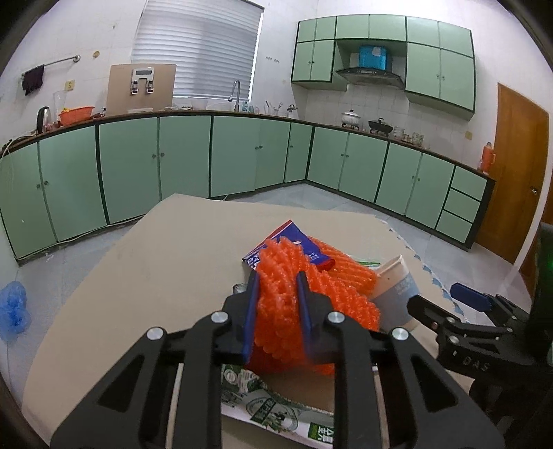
The photo places the point at [376, 99] at a depth of 2.2 m.
The range from the camera to the point at [183, 264] is 0.3 m.
The point at [227, 333] and the point at [288, 169] are 2.4 m apart.
